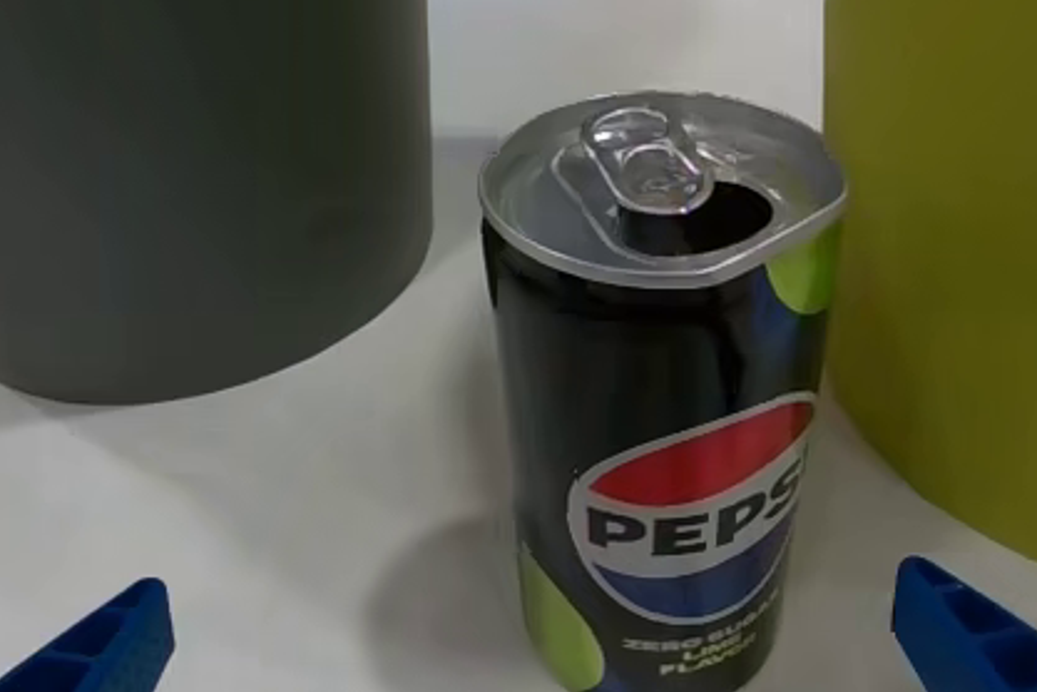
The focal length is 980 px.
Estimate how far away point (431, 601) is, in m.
0.209
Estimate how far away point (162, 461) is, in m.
0.248
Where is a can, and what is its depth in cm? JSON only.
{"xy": [662, 414], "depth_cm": 13.5}
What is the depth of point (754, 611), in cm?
17.1
